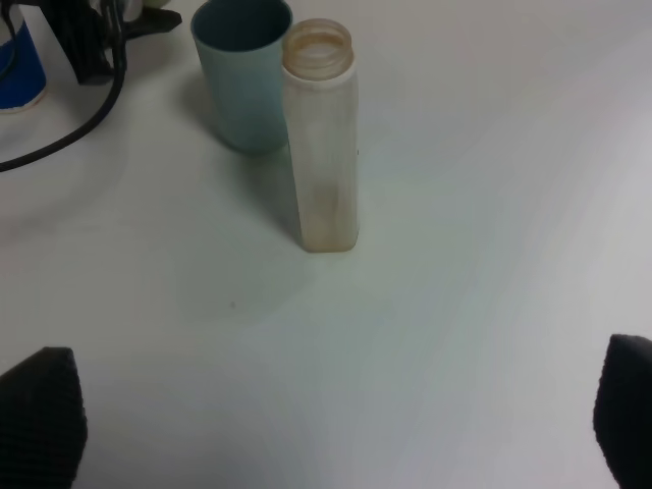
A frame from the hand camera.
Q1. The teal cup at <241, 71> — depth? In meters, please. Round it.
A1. roughly 0.41 meters

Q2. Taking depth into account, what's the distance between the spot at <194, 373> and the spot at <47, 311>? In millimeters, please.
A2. roughly 104 millimeters

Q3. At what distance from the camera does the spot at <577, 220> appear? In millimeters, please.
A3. roughly 427 millimeters

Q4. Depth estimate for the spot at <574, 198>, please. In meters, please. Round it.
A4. roughly 0.44 meters

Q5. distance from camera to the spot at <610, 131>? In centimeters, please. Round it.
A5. roughly 48 centimeters

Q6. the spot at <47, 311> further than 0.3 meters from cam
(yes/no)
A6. yes

